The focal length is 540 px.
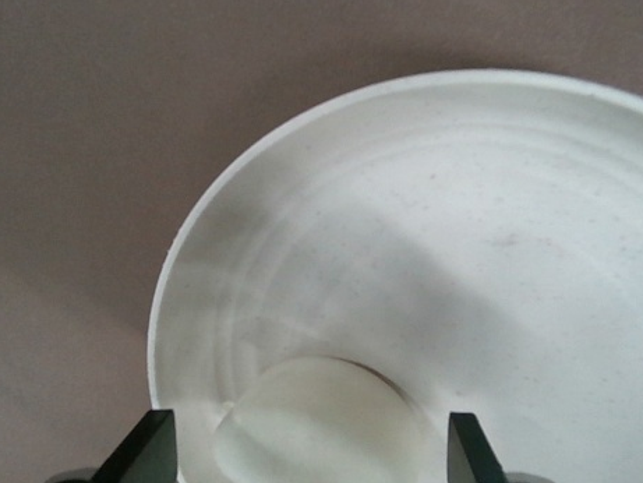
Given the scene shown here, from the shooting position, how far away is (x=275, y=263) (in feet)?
0.56

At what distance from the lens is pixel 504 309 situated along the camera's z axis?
0.16 m

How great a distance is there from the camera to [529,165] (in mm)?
144

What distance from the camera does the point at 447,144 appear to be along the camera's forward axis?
0.484ft

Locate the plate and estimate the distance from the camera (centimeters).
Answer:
(522, 253), 15.3 centimeters

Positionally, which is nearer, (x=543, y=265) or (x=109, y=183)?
(x=543, y=265)

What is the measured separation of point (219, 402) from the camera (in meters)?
0.19

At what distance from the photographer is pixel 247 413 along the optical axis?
16.9cm

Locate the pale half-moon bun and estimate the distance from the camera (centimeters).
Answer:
(320, 441), 15.9 centimeters

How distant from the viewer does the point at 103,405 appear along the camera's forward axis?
21.9 cm

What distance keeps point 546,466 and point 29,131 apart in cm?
20.7

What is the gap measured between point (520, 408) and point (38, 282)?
180mm

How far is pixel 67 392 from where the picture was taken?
22.3 cm

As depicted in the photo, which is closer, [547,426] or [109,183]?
[547,426]

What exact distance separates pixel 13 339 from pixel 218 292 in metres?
0.11

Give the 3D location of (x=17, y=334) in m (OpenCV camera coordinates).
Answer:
(-0.122, 0.037, 0.221)

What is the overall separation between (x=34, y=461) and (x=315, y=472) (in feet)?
0.50

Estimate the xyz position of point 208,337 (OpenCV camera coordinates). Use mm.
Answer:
(-37, 31, 179)
